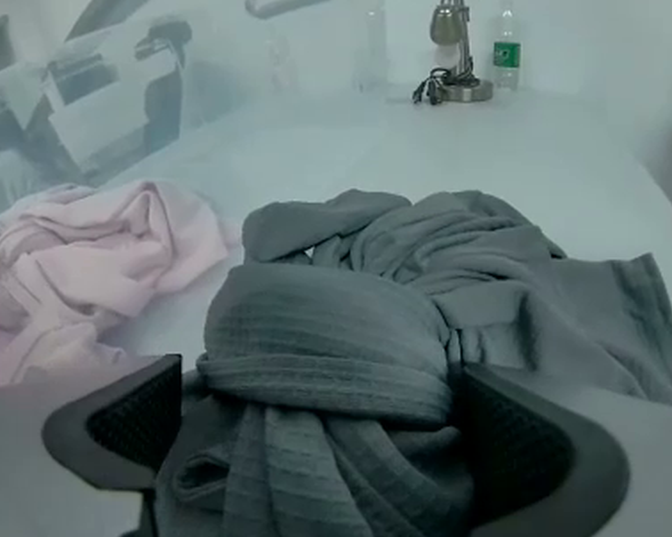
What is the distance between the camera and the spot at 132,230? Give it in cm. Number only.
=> 21.8
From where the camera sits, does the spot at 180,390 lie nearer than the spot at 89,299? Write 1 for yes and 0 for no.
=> 1
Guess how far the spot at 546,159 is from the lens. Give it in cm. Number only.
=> 28.7
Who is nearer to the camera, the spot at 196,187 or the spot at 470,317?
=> spot at 470,317
